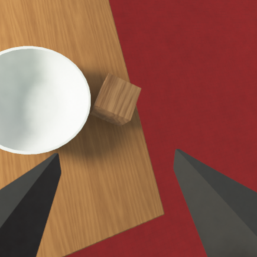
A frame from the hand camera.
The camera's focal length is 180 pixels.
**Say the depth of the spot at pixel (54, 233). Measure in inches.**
Approx. 9.4 in.

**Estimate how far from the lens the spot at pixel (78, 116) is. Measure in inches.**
Approx. 9.8 in.

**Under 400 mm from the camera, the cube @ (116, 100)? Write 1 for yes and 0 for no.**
1

